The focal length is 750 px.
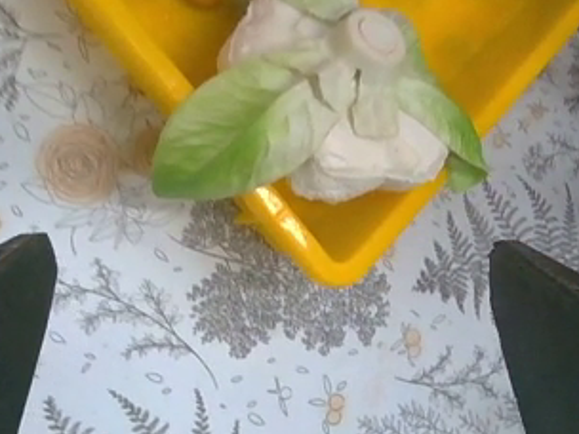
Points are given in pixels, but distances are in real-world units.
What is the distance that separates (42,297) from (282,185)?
221 millimetres

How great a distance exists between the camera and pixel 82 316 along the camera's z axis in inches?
13.91

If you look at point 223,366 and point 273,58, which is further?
point 223,366

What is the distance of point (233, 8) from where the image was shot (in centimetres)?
39.3

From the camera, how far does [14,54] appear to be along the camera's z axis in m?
0.34

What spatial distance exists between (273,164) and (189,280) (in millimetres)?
93

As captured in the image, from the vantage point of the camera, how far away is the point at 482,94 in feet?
1.35

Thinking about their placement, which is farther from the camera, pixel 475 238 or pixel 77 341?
pixel 475 238

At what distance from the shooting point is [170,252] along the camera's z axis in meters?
0.38

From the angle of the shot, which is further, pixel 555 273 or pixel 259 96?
pixel 259 96

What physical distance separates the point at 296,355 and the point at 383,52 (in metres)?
0.17

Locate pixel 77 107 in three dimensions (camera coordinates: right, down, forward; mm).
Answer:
(-103, -53, 356)

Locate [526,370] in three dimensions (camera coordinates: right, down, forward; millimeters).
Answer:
(42, 27, 133)

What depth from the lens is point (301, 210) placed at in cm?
37.5

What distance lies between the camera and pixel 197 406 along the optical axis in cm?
37.7

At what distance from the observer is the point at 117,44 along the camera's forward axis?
1.039 ft

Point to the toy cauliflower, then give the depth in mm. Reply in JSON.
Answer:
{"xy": [339, 94], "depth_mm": 324}

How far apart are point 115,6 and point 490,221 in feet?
0.90
